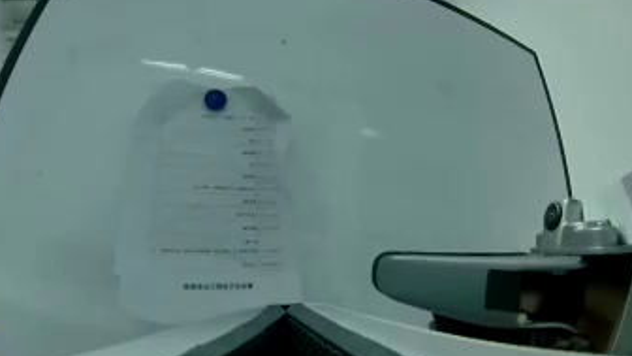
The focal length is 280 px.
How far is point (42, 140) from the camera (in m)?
0.306
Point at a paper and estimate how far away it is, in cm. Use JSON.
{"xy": [209, 208], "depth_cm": 33.5}
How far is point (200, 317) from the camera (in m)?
0.294
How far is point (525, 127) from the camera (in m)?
0.540
